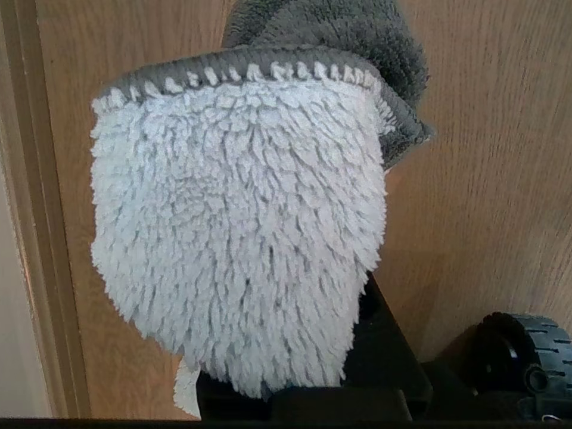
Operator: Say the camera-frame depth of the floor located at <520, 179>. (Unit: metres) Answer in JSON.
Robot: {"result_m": 0.479}
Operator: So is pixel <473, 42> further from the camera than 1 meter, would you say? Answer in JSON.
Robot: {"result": false}
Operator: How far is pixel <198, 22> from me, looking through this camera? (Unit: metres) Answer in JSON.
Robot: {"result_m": 0.403}
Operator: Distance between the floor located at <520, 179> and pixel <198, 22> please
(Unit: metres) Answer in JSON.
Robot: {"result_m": 0.410}
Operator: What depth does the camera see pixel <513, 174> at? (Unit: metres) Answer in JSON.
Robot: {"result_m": 0.476}
